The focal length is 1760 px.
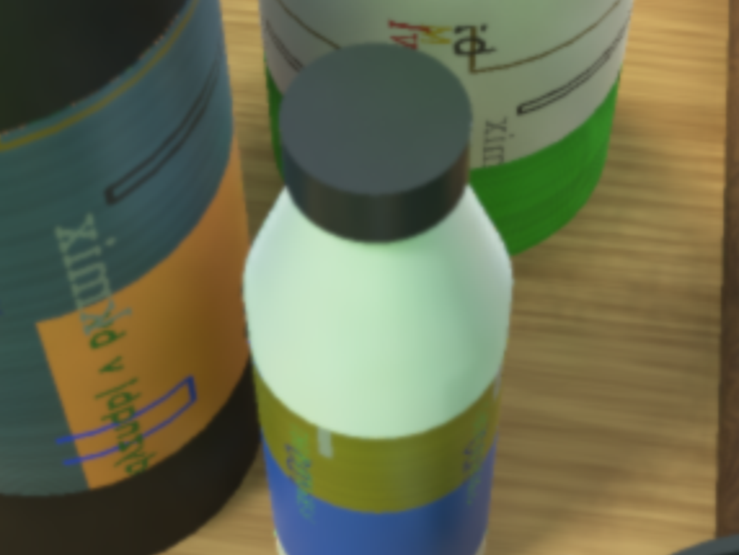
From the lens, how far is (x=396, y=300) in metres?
0.286

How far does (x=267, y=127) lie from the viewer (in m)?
0.463

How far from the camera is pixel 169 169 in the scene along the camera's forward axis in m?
0.298

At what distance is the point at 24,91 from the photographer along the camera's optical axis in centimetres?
26.0

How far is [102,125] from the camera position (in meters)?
0.275

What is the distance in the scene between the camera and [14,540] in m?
0.380

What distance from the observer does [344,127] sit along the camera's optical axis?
0.272 meters

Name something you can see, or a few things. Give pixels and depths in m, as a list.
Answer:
- bottle [378,339]: 0.291 m

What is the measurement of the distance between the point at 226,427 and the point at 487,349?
3.67 inches

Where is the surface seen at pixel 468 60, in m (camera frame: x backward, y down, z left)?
(-0.374, -0.046, -0.021)

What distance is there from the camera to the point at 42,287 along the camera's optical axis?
29.9 cm

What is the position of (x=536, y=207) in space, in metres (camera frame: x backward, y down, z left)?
(-0.427, -0.017, -0.040)
